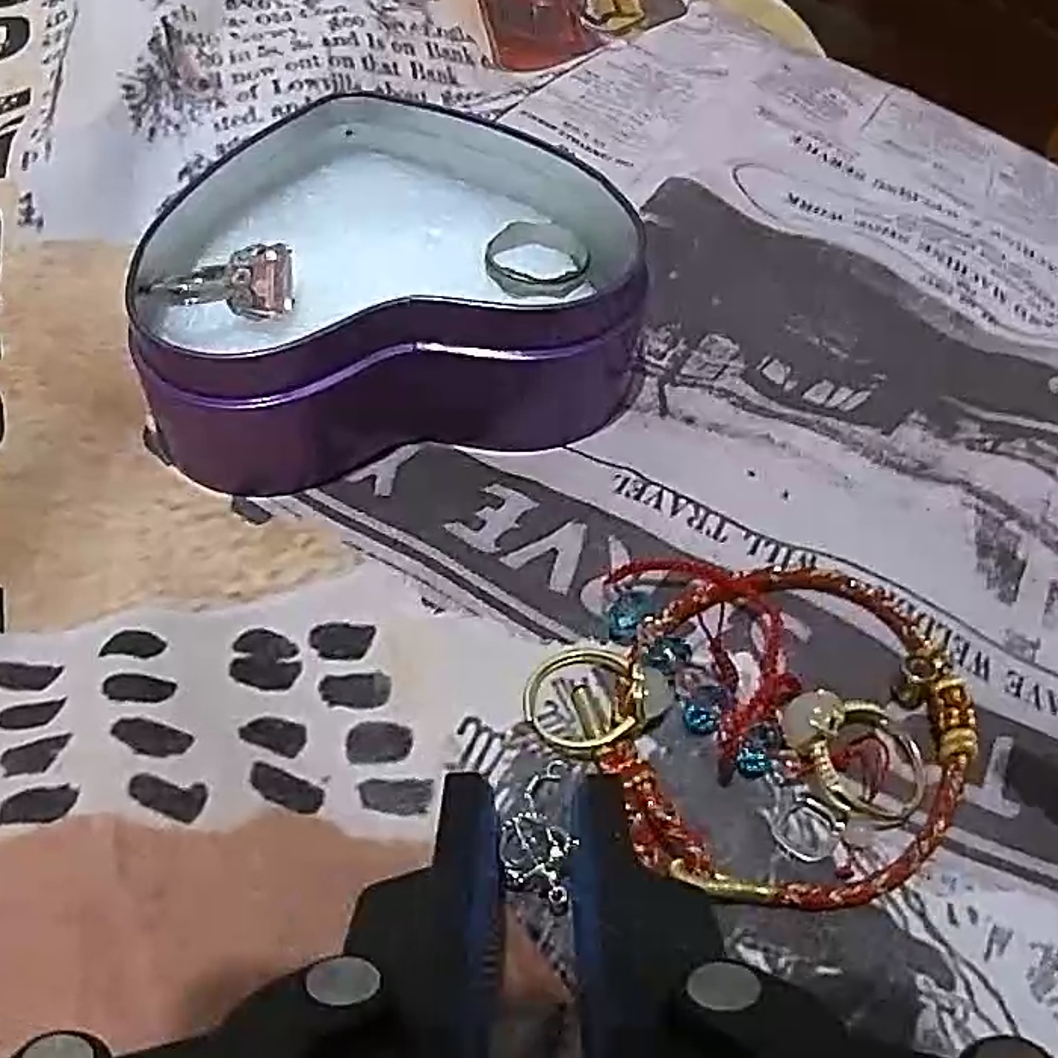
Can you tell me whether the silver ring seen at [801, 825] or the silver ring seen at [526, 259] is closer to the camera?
The silver ring seen at [801, 825]
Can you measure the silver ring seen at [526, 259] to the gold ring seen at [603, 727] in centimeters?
9.7 cm
